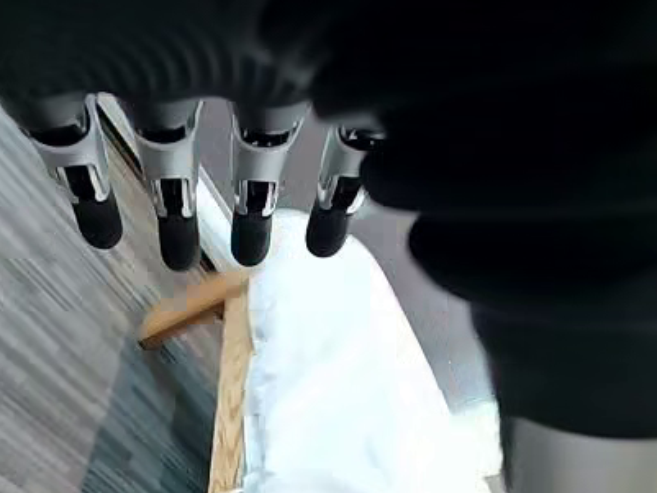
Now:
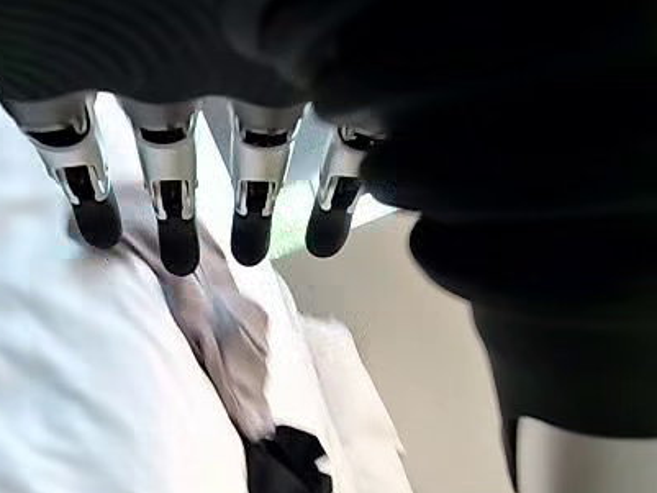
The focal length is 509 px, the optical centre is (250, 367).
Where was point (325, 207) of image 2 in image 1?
on the gripper
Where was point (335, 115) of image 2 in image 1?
on the gripper
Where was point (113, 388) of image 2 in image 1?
out of view
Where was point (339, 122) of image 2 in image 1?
on the gripper
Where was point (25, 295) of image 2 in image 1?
out of view
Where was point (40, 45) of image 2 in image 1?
on the gripper
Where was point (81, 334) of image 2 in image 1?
out of view
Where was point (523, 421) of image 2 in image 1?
on the gripper
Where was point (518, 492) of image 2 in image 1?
on the gripper
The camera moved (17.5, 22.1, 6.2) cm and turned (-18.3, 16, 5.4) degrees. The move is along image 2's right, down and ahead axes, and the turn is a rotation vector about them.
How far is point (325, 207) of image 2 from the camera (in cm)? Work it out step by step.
Match in image 1: it moves with the camera, so can't triangulate
Depth ≈ 16.9 cm
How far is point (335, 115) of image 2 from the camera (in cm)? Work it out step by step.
Match in image 1: it moves with the camera, so can't triangulate
Depth ≈ 7.0 cm
